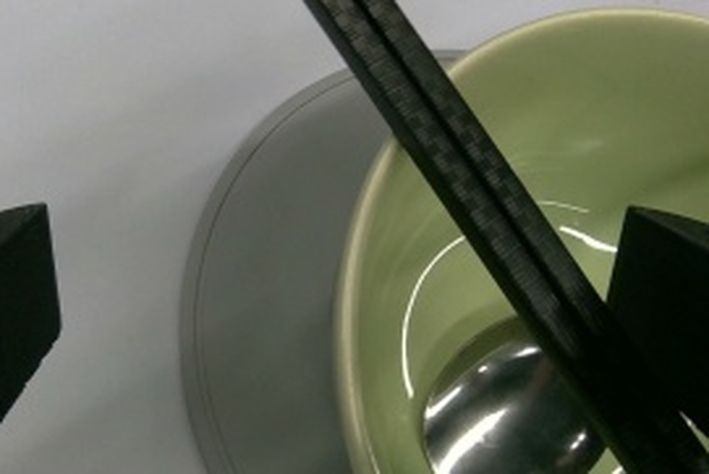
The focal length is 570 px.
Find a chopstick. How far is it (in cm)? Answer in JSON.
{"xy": [440, 132], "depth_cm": 8.9}
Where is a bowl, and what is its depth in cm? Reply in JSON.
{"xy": [644, 106], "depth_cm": 12.3}
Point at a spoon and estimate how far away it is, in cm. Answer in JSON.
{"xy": [514, 446], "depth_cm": 11.4}
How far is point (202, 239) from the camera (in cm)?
15.1
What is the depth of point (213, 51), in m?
0.173
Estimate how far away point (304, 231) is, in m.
0.154
